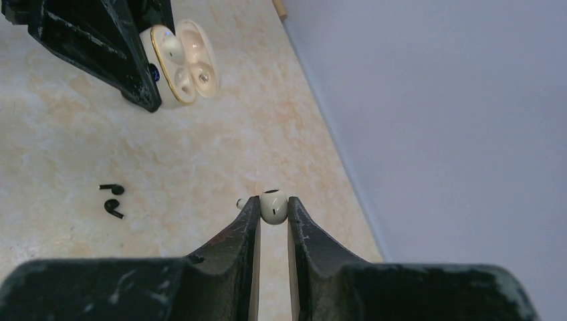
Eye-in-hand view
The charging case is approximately 0.04m in width.
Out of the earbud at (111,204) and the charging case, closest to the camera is the charging case.
